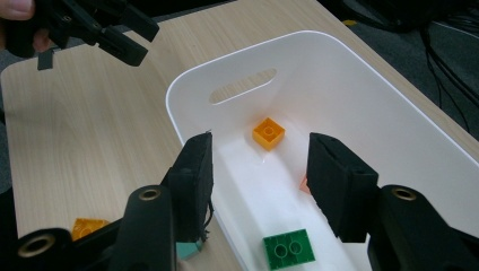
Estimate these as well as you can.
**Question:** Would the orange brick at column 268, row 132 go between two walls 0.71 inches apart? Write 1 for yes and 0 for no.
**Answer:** 0

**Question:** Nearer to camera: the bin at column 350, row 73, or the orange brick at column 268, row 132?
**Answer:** The bin, by the look of it.

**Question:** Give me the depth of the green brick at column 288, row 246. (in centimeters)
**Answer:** I'd estimate 25.6 centimeters.

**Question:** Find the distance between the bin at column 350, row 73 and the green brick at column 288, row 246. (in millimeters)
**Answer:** 188 millimeters

